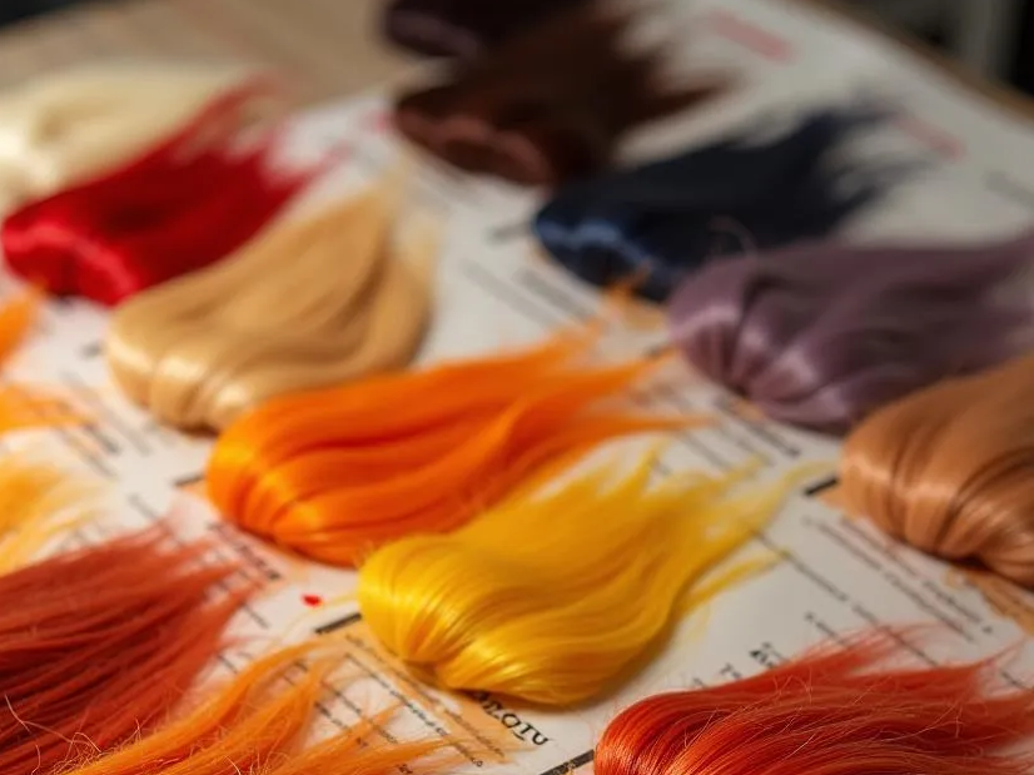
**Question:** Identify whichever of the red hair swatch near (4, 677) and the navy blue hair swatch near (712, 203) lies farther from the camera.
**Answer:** The navy blue hair swatch.

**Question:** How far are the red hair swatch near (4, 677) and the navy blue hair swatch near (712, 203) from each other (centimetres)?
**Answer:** Around 18.1 centimetres.

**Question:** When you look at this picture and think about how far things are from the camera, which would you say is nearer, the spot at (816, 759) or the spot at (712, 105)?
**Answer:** The spot at (816, 759).

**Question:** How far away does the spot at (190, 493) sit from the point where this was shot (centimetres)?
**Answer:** Around 42.3 centimetres.

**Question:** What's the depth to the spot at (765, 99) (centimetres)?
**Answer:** Around 52.8 centimetres.

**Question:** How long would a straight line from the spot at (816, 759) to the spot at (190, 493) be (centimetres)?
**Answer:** Around 12.1 centimetres.

